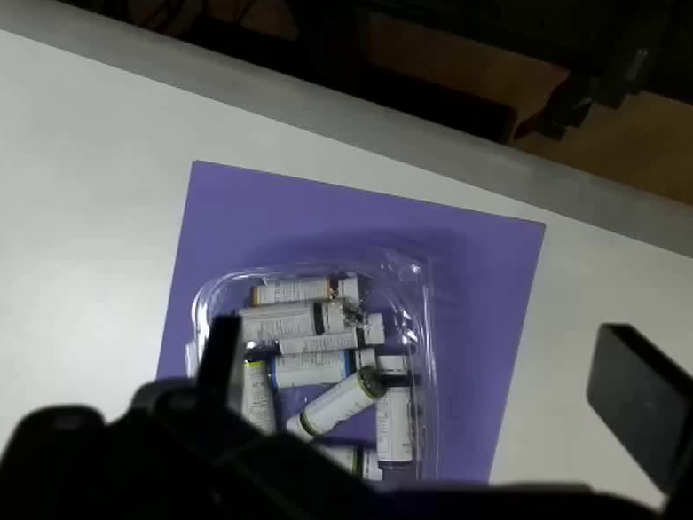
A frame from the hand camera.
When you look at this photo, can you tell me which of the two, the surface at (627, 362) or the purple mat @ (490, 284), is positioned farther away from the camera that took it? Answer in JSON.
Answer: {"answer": "purple mat @ (490, 284)"}
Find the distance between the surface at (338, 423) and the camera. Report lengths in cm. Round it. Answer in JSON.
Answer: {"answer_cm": 46}
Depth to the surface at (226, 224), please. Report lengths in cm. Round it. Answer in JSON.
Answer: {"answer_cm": 48}
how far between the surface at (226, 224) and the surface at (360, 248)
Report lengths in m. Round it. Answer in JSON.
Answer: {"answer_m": 0.10}
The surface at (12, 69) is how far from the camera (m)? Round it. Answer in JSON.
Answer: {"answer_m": 0.48}
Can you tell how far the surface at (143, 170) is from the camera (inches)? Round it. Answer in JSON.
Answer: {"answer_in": 19}
